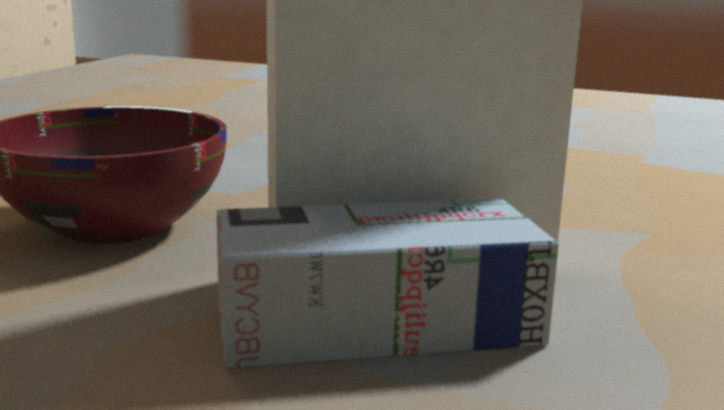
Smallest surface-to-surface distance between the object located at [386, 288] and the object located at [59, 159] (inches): 1.9
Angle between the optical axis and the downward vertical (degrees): 73
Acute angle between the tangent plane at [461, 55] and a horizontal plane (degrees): 90
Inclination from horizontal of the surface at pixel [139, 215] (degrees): 52
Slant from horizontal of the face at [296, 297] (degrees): 90
